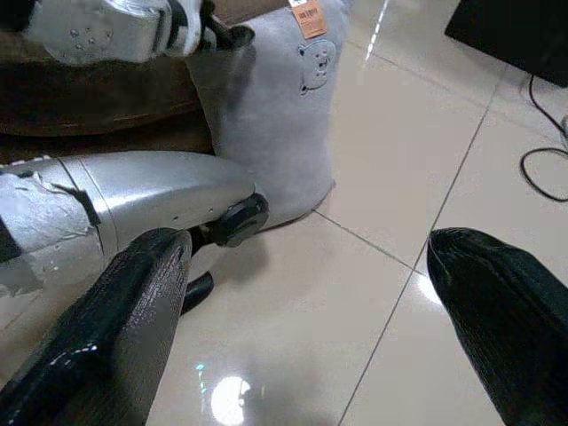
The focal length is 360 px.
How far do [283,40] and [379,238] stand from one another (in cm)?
43.8

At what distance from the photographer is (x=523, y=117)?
0.914 m

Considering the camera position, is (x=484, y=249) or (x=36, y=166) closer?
(x=484, y=249)

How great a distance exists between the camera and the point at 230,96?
0.497m

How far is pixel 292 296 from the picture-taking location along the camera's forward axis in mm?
671

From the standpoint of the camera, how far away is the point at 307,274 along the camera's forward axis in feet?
2.276

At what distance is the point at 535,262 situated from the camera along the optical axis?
0.074 metres

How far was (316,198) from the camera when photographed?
0.720 metres

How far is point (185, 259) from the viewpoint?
99mm

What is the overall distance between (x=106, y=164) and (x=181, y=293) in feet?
0.797

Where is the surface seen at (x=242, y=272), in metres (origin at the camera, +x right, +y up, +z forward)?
(-0.076, -0.118, 0.685)

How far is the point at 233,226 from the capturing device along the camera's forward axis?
0.431 meters

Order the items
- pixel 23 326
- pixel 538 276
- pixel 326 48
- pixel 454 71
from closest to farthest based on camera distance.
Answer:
pixel 538 276 → pixel 326 48 → pixel 23 326 → pixel 454 71

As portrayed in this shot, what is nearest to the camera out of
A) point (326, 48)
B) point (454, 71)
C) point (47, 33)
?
point (47, 33)

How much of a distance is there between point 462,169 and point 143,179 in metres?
0.753

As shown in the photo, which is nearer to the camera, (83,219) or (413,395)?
(83,219)

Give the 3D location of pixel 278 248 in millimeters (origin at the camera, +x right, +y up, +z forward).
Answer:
(-10, -75, 713)

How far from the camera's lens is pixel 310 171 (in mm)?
656

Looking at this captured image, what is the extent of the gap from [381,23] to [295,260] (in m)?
0.764

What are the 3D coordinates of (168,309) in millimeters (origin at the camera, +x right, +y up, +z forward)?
(-27, -23, 86)

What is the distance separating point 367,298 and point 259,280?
20.7 cm

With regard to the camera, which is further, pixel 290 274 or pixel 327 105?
pixel 290 274

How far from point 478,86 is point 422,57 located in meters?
0.168
